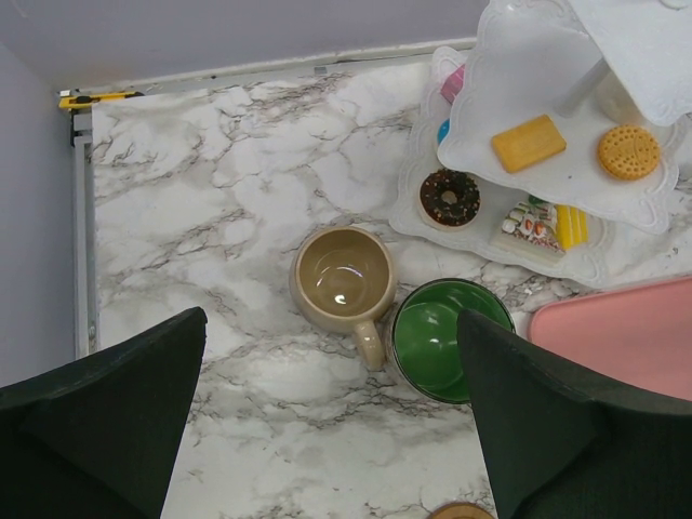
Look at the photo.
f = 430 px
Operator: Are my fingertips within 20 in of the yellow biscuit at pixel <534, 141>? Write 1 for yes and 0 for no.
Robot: 1
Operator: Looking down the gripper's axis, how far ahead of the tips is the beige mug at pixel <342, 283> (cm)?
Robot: 18.8 cm.
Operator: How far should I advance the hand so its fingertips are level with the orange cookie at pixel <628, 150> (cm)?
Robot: 21.9 cm.
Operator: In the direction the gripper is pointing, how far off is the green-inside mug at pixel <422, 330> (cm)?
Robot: 14.8 cm.
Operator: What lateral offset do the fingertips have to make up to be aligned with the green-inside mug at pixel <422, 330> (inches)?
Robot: Right 3.2 in.
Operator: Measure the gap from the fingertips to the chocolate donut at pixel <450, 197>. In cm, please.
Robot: 34.7 cm.
